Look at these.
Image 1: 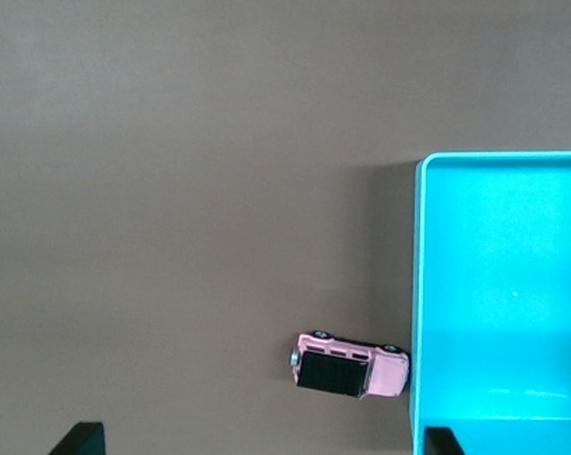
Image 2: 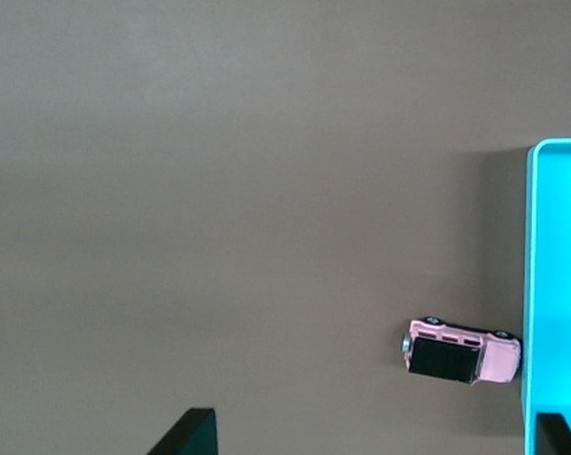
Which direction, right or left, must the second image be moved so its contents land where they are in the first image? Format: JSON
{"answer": "left"}
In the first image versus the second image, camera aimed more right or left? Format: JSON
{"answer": "right"}
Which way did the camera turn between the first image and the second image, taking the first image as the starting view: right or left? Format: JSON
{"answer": "left"}
